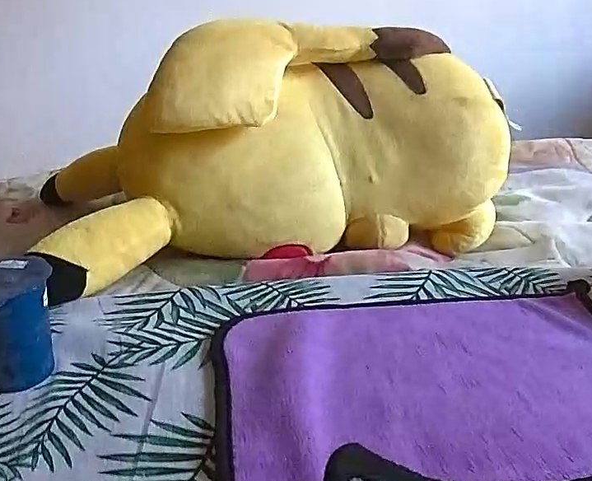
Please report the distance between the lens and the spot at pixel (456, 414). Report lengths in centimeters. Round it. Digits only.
32
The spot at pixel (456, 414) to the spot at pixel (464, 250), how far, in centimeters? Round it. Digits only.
31
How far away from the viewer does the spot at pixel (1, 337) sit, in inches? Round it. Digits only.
13
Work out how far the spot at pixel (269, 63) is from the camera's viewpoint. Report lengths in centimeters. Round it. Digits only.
53
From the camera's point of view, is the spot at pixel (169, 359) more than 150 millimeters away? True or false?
True.
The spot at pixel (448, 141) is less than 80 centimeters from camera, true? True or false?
True.
